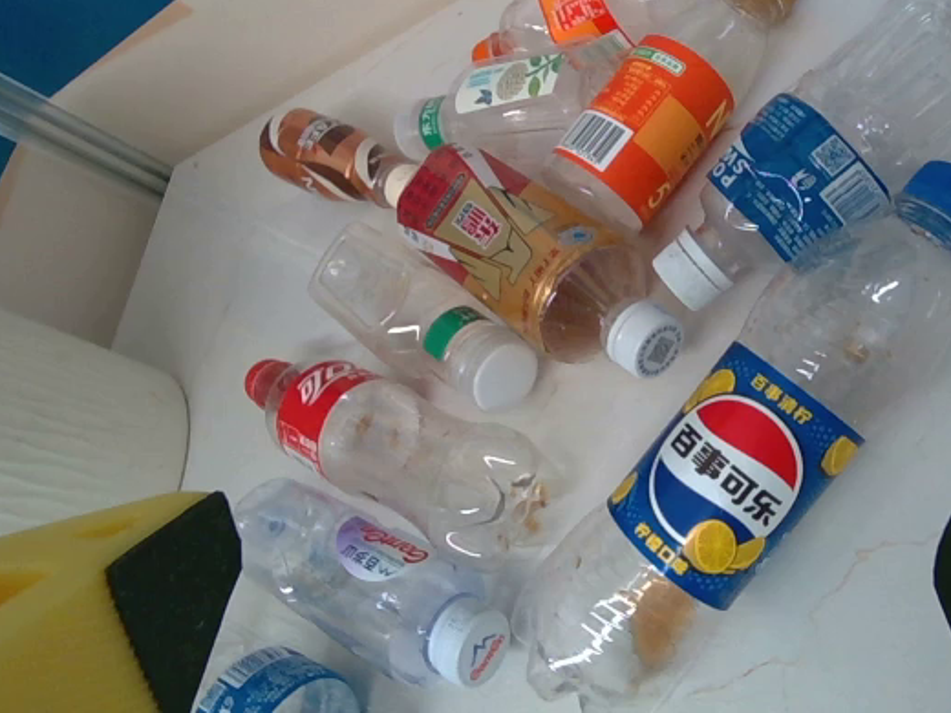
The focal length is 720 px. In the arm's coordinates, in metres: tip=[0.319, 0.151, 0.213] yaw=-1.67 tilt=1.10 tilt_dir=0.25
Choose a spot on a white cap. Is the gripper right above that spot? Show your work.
White cap: at (646, 337)
Where the gripper would land: (917, 625)
Gap right in the picture ≈ -0.074 m
Gap up in the picture ≈ 0.107 m
Picture right, in the arm's axes = (cos(yaw), sin(yaw)) = (cos(-1.67), sin(-1.67)) = (-0.099, -0.995)
Picture up, in the arm's axes = (-sin(yaw), cos(yaw)) = (0.995, -0.099)
Move = gap right × picture right + gap up × picture up = -0.074 × (-0.099, -0.995) + 0.107 × (0.995, -0.099) = (0.114, 0.063) m
New position = tip + move = (0.319, 0.151) + (0.114, 0.063) = (0.433, 0.214) m
Length of the move = √(0.114² + 0.063²) = 0.130 m
Lined up (within 0.02 m)? 0.130 ≥ 0.02, so no
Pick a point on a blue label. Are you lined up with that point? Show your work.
Blue label: at (752, 448)
Where the gripper would land: (917, 625)
Gap right in the picture ≈ -0.029 m
Gap up in the picture ≈ 0.051 m
Picture right, in the arm's axes = (cos(yaw), sin(yaw)) = (cos(-1.67), sin(-1.67)) = (-0.099, -0.995)
Picture up, in the arm's axes = (-sin(yaw), cos(yaw)) = (0.995, -0.099)
Move = gap right × picture right + gap up × picture up = -0.029 × (-0.099, -0.995) + 0.051 × (0.995, -0.099) = (0.054, 0.024) m
New position = tip + move = (0.319, 0.151) + (0.054, 0.024) = (0.373, 0.175) m
Length of the move = √(0.054² + 0.024²) = 0.059 m
Lined up (within 0.02 m)? 0.059 ≥ 0.02, so no
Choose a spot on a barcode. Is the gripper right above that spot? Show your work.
Barcode: at (598, 136)
Where the gripper would land: (917, 625)
Gap right in the picture ≈ -0.081 m
Gap up in the picture ≈ 0.202 m
Picture right, in the arm's axes = (cos(yaw), sin(yaw)) = (cos(-1.67), sin(-1.67)) = (-0.099, -0.995)
Picture up, in the arm's axes = (-sin(yaw), cos(yaw)) = (0.995, -0.099)
Move = gap right × picture right + gap up × picture up = -0.081 × (-0.099, -0.995) + 0.202 × (0.995, -0.099) = (0.209, 0.061) m
New position = tip + move = (0.319, 0.151) + (0.209, 0.061) = (0.528, 0.212) m
Length of the move = √(0.209² + 0.061²) = 0.218 m
Lined up (within 0.02 m)? 0.218 ≥ 0.02, so no
